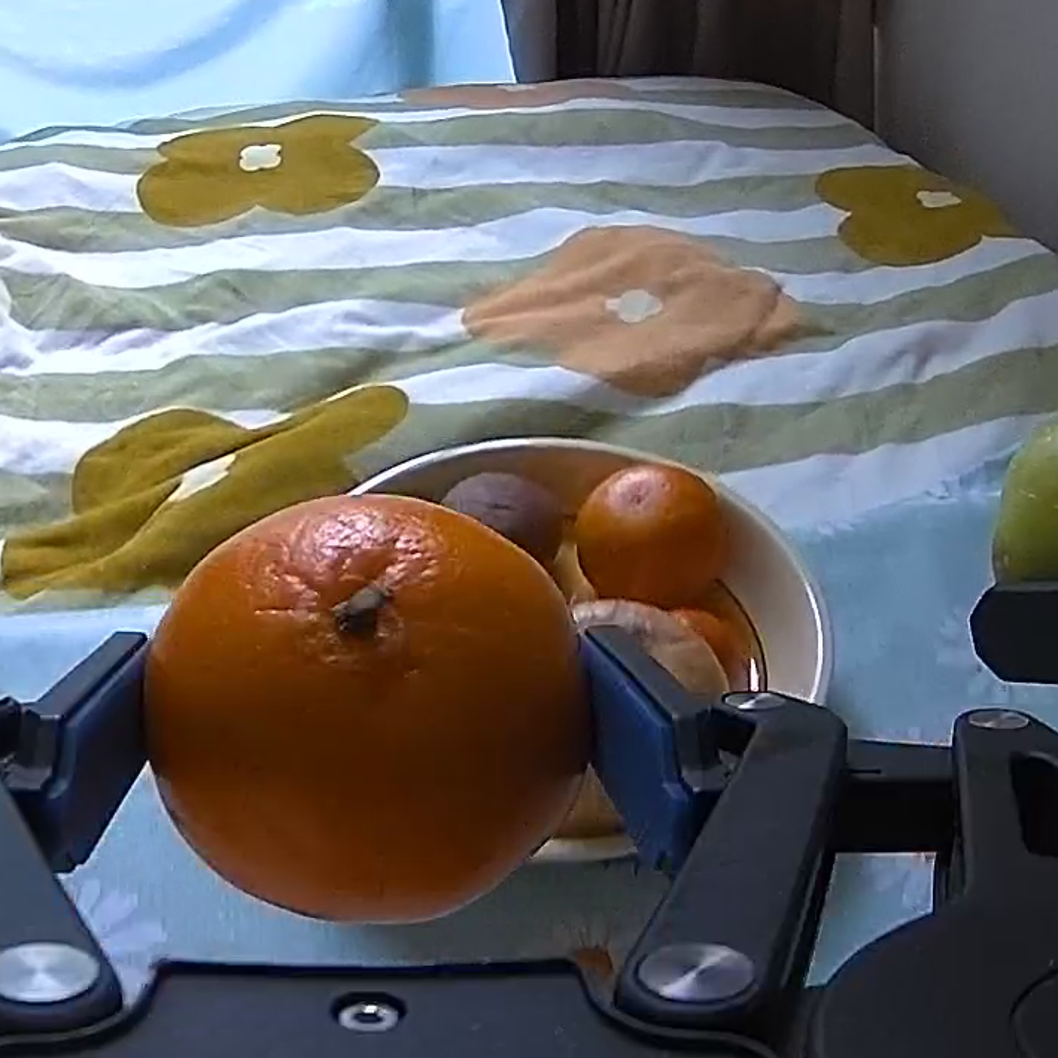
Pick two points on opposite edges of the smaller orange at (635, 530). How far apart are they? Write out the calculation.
Actual span ≈ 5.9 cm
Opposite edges: (575, 519), (729, 548)
Span in pixels = √((729 − 575)² + (548 − 519)²) = 157 px
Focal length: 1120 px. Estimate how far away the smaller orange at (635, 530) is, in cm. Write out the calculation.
Distance from the camera = focal length × actual span / span in pixels = 1120 × 5.9 / 157 = 42.1 cm
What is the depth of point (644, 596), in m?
0.386
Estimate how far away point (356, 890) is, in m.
0.119
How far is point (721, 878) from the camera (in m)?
0.072
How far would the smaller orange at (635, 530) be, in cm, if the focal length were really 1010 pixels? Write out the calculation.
Distance from the camera = focal length × actual span / span in pixels = 1010 × 5.9 / 157 = 38.0 cm
